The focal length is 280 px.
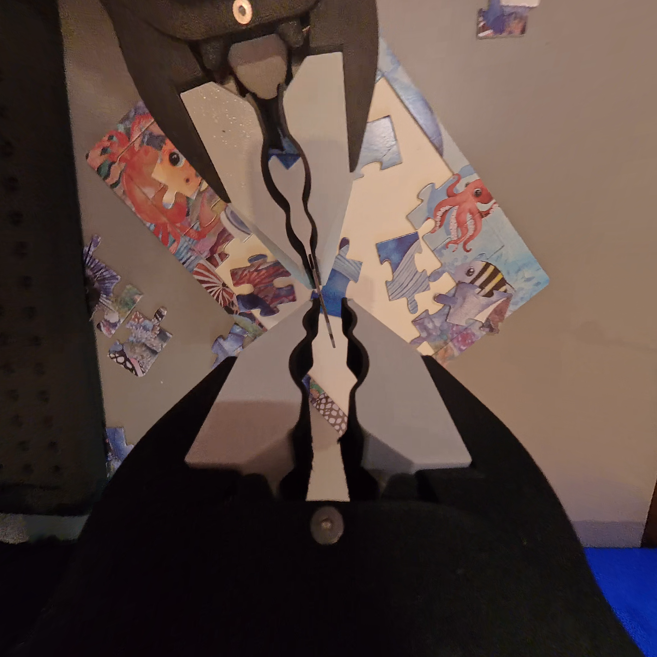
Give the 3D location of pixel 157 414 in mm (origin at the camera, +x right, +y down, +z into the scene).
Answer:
(-147, 74, 246)

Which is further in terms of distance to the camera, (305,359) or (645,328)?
(645,328)

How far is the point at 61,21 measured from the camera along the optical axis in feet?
0.645

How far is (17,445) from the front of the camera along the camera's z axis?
0.747ft

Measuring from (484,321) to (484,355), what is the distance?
29mm

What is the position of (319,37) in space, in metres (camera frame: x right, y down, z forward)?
(-0.003, -0.105, 0.103)

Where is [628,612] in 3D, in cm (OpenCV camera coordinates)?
(22.5, 21.3, 21.1)

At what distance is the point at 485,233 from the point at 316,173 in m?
0.161

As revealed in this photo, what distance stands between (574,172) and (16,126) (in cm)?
39.5

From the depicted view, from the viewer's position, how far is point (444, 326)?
0.236 meters

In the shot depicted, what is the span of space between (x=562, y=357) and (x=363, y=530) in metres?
0.273

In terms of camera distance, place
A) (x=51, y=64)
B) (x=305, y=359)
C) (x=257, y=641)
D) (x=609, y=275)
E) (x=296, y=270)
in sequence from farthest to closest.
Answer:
(x=609, y=275), (x=51, y=64), (x=296, y=270), (x=305, y=359), (x=257, y=641)

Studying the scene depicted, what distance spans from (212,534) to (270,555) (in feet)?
0.035

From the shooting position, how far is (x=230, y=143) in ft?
0.390

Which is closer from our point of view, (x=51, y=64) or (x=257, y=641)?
(x=257, y=641)

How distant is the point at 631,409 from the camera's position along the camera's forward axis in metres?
0.250

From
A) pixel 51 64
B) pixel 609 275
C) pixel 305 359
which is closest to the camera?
pixel 305 359

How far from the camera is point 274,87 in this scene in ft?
0.433

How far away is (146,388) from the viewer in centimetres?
24.2

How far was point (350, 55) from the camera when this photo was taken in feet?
0.348

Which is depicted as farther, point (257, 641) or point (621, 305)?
point (621, 305)

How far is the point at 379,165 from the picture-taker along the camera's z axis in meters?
0.214

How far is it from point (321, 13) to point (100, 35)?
0.675 feet
